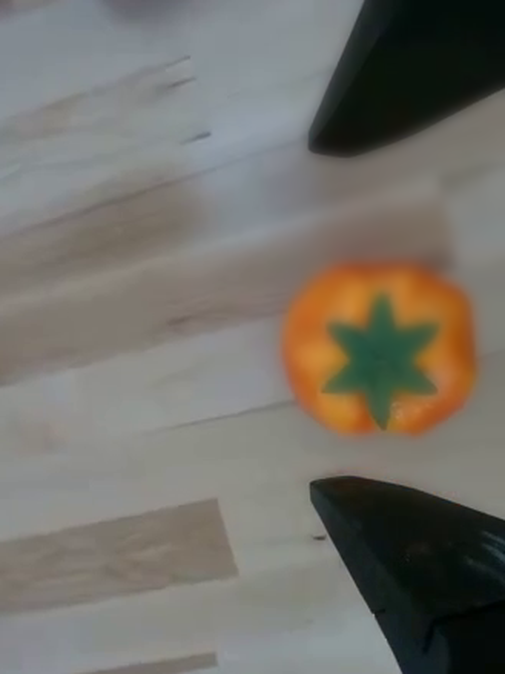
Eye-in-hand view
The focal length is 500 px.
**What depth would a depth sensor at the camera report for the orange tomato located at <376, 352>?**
188 mm

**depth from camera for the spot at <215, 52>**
242 mm

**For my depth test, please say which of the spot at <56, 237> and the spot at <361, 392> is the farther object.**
the spot at <56, 237>

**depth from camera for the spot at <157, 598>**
274 mm

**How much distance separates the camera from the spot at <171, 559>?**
270 mm

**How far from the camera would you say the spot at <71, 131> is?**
253 mm

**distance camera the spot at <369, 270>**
201 mm

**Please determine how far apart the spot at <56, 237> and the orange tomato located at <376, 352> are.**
174 mm

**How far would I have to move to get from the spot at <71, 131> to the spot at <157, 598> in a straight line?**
253 mm

